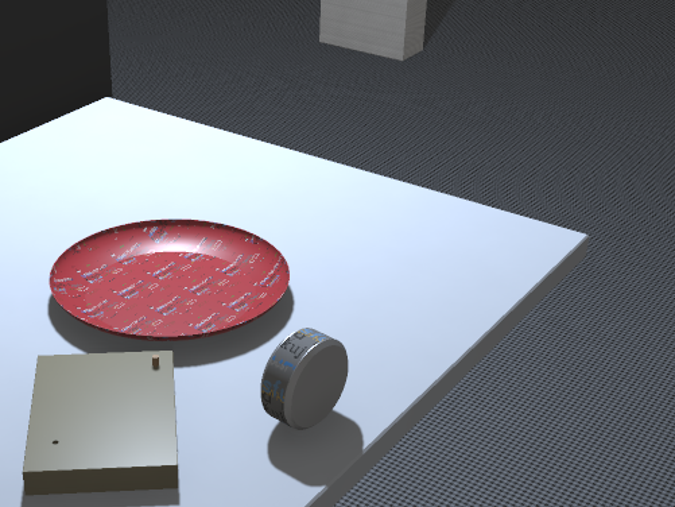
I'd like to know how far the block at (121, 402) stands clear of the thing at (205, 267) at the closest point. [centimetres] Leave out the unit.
2.3
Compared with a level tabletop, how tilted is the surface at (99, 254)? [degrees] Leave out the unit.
26
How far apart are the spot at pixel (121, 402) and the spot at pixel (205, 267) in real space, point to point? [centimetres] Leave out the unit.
29.1
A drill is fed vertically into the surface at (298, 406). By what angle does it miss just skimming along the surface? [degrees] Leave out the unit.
0
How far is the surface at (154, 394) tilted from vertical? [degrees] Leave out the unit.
90
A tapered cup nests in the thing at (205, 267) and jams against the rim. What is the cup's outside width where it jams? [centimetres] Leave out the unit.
24.6
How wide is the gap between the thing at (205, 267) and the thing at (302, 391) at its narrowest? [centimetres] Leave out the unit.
10.7
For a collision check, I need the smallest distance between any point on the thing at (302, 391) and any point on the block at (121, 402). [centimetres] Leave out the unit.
7.5
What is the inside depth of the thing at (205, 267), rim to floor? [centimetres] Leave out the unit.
2.3
